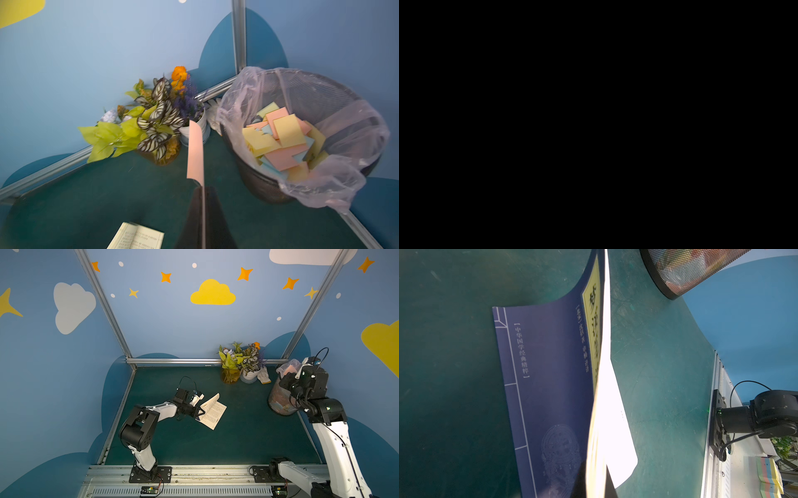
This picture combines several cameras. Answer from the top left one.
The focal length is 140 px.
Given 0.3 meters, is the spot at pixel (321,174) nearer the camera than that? Yes.
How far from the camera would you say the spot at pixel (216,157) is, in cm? Roughly 52 centimeters.
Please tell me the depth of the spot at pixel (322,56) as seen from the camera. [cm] 29 centimeters, roughly.
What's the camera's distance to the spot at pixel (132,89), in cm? The camera is 53 centimeters from the spot at pixel (132,89).
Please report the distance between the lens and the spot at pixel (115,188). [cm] 56 centimeters, roughly.
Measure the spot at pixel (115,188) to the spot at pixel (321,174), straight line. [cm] Roughly 65 centimeters in a straight line.
